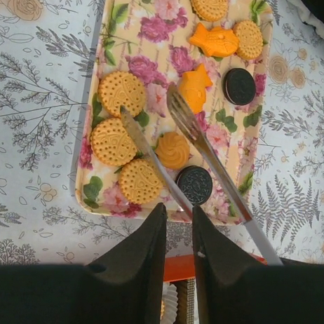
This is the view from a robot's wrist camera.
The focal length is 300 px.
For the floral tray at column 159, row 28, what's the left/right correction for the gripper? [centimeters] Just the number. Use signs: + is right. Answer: -2.6
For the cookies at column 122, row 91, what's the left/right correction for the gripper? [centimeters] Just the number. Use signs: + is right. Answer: -6.1
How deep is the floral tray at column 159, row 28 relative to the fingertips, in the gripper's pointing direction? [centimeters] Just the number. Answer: 25.4
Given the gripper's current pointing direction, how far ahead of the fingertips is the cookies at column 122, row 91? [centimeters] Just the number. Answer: 17.7
